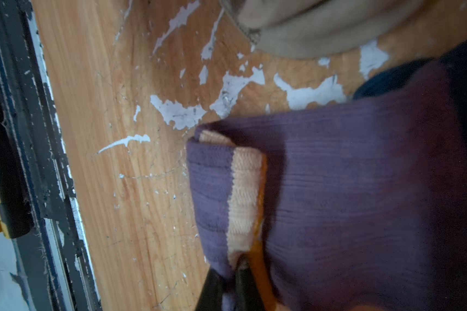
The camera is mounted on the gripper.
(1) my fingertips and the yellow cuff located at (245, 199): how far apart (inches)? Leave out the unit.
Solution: 1.7
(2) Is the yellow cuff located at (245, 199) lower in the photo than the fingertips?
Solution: no
